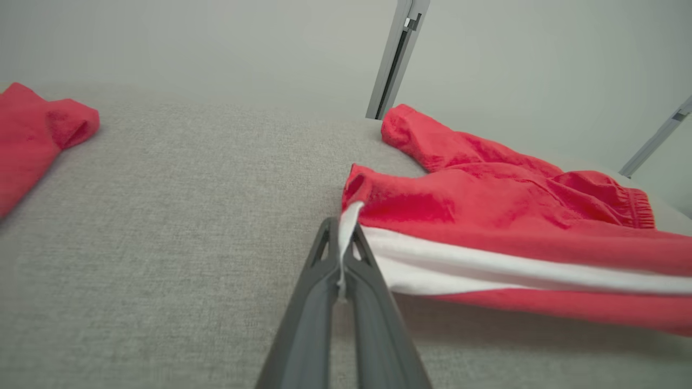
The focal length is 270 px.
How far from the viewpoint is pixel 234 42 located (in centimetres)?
58.3

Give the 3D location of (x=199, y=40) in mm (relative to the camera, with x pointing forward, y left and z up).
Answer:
(569, 324, 371)

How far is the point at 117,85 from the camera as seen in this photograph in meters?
0.324

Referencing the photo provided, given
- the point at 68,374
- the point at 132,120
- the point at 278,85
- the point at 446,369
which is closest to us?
the point at 68,374

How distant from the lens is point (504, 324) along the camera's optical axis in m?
0.167

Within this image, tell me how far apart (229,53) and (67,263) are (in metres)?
0.612

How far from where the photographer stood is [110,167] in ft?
0.631

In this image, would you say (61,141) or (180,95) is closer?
(61,141)

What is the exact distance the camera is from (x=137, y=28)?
536 millimetres

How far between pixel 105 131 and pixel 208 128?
0.086 m

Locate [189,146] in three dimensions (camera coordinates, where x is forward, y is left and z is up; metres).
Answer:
(0.231, 0.139, 0.054)

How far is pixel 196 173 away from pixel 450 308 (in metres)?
0.207

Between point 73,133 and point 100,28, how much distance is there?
0.553m

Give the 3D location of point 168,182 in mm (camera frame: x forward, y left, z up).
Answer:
(192, 130, 19)

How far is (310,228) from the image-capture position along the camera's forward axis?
0.613 ft

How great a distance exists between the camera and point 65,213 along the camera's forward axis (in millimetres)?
155

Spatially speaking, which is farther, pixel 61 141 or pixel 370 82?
pixel 370 82

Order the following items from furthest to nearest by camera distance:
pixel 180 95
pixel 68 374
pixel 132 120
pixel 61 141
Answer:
pixel 180 95, pixel 132 120, pixel 61 141, pixel 68 374

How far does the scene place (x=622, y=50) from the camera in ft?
2.280

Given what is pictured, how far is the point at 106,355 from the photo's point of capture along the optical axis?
11.0 cm

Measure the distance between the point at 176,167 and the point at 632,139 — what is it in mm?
1387
